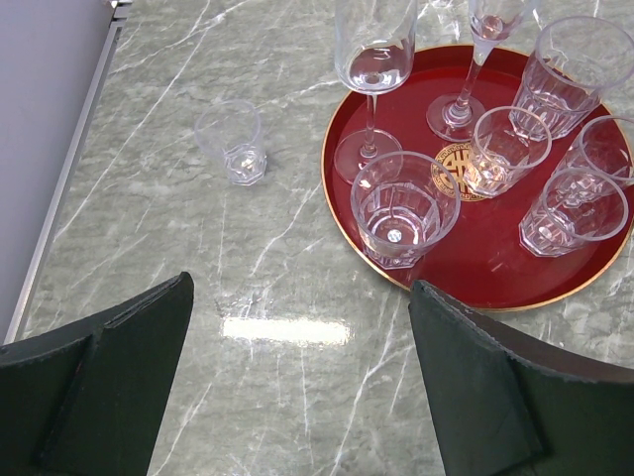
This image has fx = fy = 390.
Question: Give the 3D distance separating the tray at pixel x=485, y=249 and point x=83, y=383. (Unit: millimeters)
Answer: My estimate is 361 mm.

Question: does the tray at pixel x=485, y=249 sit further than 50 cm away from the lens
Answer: no

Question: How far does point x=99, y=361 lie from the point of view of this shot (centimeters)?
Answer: 8.7 cm.

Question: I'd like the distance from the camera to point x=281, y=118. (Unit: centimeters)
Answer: Roughly 45.0 cm.

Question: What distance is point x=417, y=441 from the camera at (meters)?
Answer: Its depth is about 0.322 m.

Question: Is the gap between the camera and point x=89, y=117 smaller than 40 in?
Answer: yes

